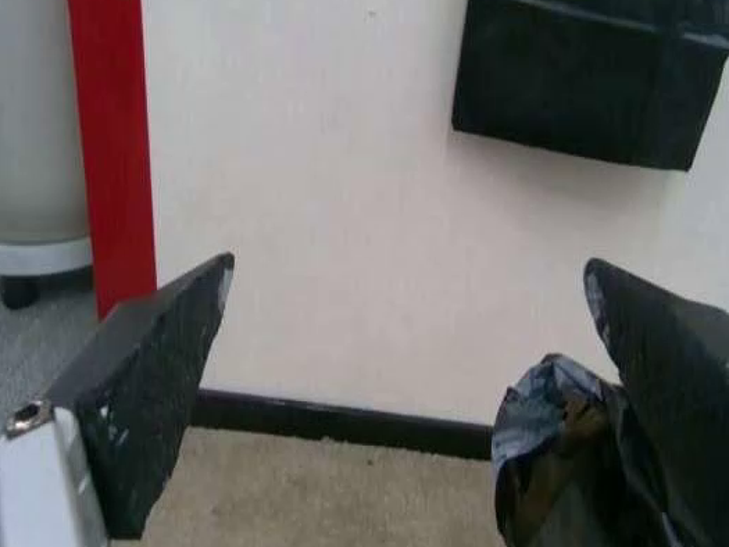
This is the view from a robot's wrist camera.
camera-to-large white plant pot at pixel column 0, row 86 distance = 0.734 m
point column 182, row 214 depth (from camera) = 0.625 m
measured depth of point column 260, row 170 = 0.604 m
